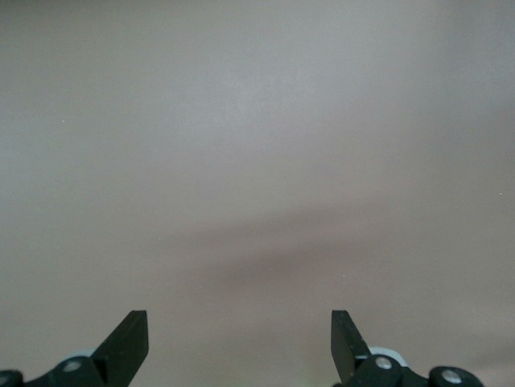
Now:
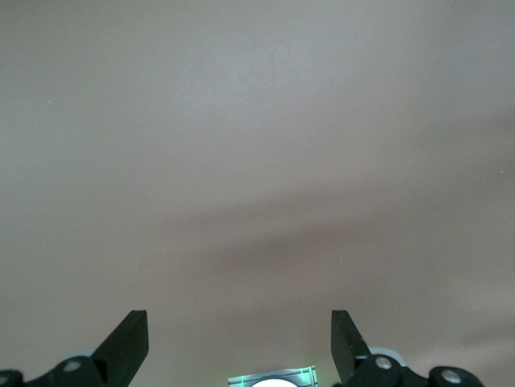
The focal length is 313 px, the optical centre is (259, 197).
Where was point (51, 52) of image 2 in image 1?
[67, 74]
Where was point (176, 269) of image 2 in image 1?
[180, 287]
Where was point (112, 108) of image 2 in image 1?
[123, 128]
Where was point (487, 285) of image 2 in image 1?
[490, 307]
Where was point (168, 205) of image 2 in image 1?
[174, 222]
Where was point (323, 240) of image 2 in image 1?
[326, 259]
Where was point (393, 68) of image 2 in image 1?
[394, 94]
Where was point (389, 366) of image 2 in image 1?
on the gripper
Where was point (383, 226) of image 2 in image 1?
[385, 246]
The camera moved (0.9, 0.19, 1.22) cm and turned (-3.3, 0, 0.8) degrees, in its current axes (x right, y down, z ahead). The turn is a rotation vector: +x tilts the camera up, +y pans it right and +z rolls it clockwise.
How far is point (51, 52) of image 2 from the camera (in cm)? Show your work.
Match in image 1: (67, 74)
Lens distortion: small
Without the rotation = (67, 74) rotated by (3.3, 0, -0.8) degrees = (60, 55)
Disparity in x = 60 - 51 = 9 px, too small to triangulate
Depth ≈ 54.0 cm
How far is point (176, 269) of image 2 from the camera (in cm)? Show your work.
Match in image 1: (180, 287)
Lens distortion: small
Without the rotation = (180, 287) rotated by (3.3, 0, -0.8) degrees = (182, 269)
Disparity in x = 182 - 176 = 6 px, too small to triangulate
Depth ≈ 63.2 cm
